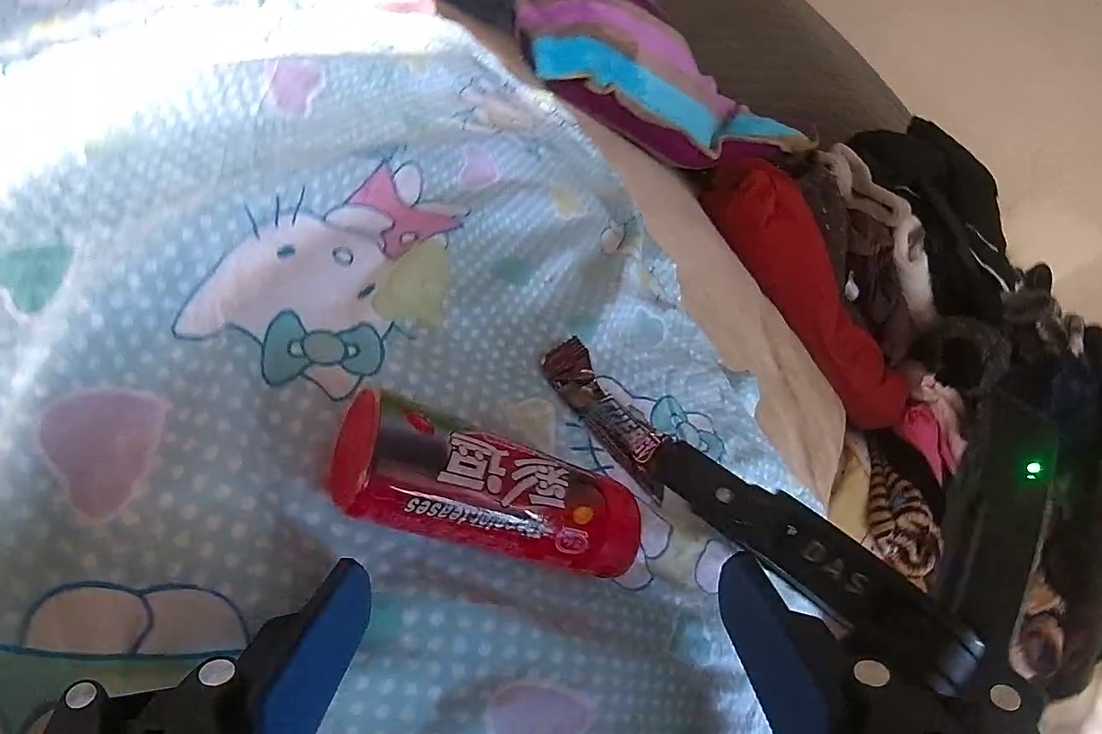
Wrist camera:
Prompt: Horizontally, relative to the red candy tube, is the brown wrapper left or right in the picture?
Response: Right.

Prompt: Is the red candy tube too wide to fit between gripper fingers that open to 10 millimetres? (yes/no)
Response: Yes.

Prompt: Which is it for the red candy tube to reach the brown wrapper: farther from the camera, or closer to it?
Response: Farther.

